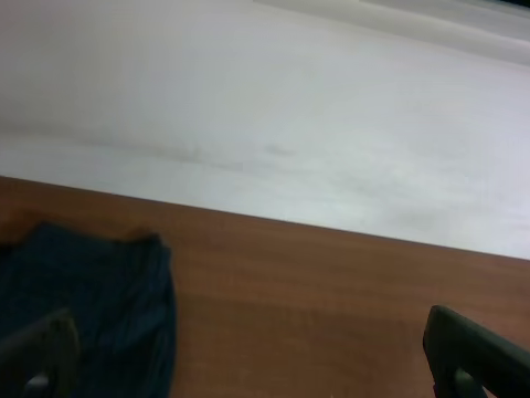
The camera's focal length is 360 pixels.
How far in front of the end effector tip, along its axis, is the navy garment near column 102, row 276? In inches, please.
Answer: 12.5 in.
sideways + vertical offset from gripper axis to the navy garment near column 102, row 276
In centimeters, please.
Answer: Left by 20.6 cm, down by 23.6 cm.
